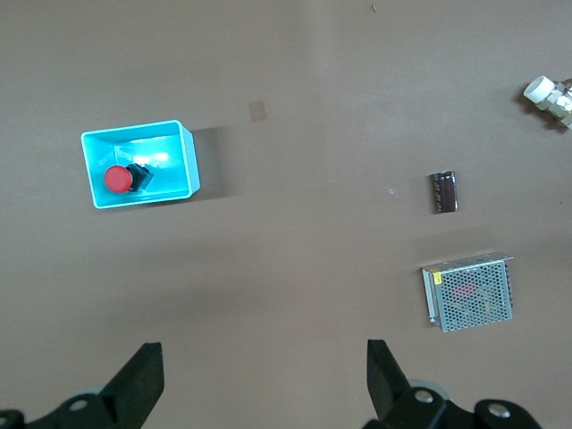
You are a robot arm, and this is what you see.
Input: Work out how far the surface at <395, 306> is from the camera's viewpoint. Give it in inches. Leave out the unit.
Output: 22.6
Input: How far off is the surface at <449, 157> from whoever took this picture (inches)? Leave out the unit.
Output: 21.2
Input: From the camera, how far is the surface at <266, 186> (inches)? Leave out the unit.
Output: 21.8
Input: how far away is the surface at <419, 382> from the surface at <249, 122>
Give it in inches. Leave out the unit.
Output: 20.1
Input: What depth would a depth sensor at the camera report for the surface at <419, 382> (inches)? Leave out the unit.
Output: 22.7
Input: Give me the range from the camera to the surface at <249, 122>. Give it in inches. Leave out the unit.
Output: 21.3
